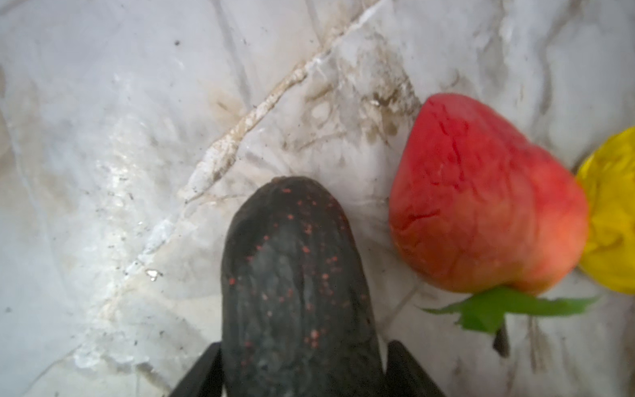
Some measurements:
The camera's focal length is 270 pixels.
Prompt: Between point x=547, y=199 and point x=562, y=95, which is at greater depth?
Response: point x=562, y=95

Prompt: Seen from the camera, which is farther off, point x=194, y=302 or point x=534, y=70?
Response: point x=534, y=70

Prompt: Identify the one closer to the camera: point x=292, y=395 or point x=54, y=255.
Response: point x=292, y=395

Prompt: Please report the distance between the lens and point x=268, y=77. Measure in inches.
Response: 4.3 in

